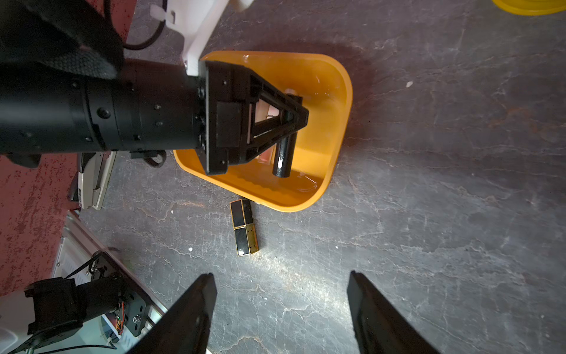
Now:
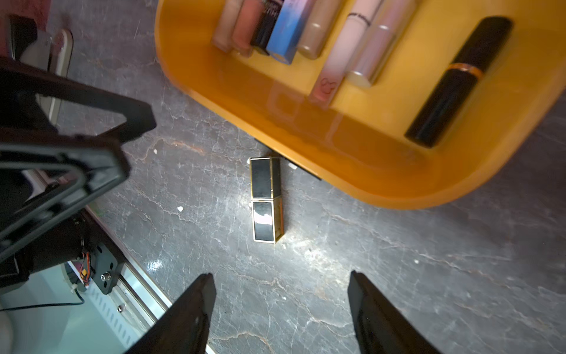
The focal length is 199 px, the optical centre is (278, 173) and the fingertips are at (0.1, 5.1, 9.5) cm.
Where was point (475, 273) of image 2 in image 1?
[368, 246]
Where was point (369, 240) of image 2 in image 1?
[308, 240]
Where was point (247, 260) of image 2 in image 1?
[238, 276]
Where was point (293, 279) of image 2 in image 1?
[269, 282]
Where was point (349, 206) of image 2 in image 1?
[293, 221]
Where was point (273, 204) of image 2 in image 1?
[247, 229]
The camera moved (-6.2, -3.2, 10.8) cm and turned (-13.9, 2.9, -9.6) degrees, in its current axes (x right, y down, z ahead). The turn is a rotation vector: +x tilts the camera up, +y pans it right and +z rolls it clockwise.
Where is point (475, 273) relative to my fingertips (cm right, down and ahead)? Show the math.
In image 1: (368, 246)
Lens distortion: small
Without the rotation = (368, 246) rotated by (13.9, -2.9, 9.6) degrees = (343, 206)
Shift in x = 343 - 475 = -132 px
Pixels from centre = 343 - 278 = 65 px
Depth = (focal length × move right - pixels from centre × move ahead) / shift = (199 × (-6.2) - 65 × 10.8) / (-132) = (-1233.8 - 702) / (-132) = -1935.8 / (-132) = 14.7 cm
Right of the camera ≈ 14.6 cm
Down from the camera ≈ 6.9 cm
From the fingertips = (right, down, depth) - fingertips = (14.6, 6.9, 14.7) - (0.1, 5.1, 9.5) = (14.5, 1.8, 5.2) cm
Would closing now pinch that exact spot? no
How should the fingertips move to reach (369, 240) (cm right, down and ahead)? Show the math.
In image 1: (308, 240)
Lens distortion: small
Without the rotation = (308, 240) rotated by (13.9, -2.9, 9.6) degrees = (289, 192)
Shift in x = 289 - 369 = -80 px
Pixels from centre = 289 - 278 = 11 px
Depth = (focal length × move right - pixels from centre × move ahead) / shift = (199 × (-6.2) - 11 × 10.8) / (-80) = (-1233.8 - 118.8) / (-80) = -1352.6 / (-80) = 16.9 cm
Right of the camera ≈ 7.7 cm
Down from the camera ≈ 5.3 cm
From the fingertips = (right, down, depth) - fingertips = (7.7, 5.3, 16.9) - (0.1, 5.1, 9.5) = (7.6, 0.2, 7.4) cm
Would closing now pinch that exact spot? no
